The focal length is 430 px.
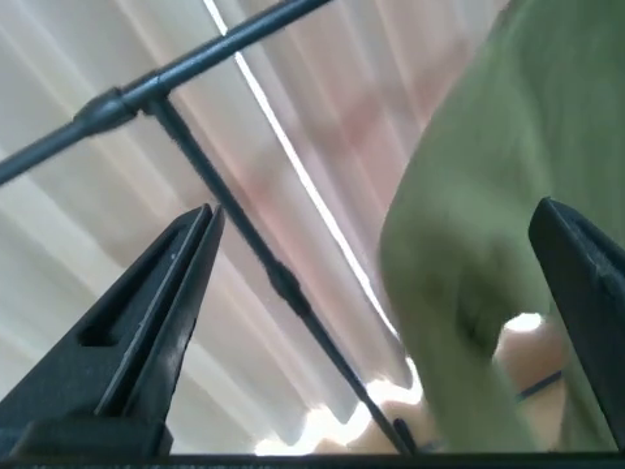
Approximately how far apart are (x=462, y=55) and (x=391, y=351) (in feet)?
2.447

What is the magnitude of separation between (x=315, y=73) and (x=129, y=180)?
14.19 inches

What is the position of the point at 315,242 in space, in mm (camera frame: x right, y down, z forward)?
(9, 17, 886)

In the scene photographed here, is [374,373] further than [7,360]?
Yes

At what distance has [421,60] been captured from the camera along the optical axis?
0.739 m

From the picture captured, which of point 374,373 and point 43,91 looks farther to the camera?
point 374,373

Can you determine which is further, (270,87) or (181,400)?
(181,400)

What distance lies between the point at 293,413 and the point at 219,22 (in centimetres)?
94.9

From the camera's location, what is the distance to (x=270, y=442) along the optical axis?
1180 millimetres

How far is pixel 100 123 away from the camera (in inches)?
16.00

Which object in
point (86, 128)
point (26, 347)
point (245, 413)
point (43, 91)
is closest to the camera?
point (86, 128)

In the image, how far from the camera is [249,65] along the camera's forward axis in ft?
2.227

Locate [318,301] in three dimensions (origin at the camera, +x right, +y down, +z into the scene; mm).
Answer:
(16, 154, 972)

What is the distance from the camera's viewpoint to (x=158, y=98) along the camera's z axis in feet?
1.336

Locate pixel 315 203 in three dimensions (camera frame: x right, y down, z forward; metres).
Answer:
(0.009, -0.062, 0.837)

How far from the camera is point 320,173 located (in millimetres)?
806

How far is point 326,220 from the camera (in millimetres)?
863

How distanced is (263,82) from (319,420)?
3.013ft

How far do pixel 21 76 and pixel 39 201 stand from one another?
0.642ft

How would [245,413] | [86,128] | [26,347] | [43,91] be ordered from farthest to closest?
1. [245,413]
2. [26,347]
3. [43,91]
4. [86,128]

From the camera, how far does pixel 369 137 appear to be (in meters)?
0.790

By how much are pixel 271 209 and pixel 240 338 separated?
32.4 centimetres

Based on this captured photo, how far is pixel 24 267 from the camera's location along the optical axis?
2.505 feet
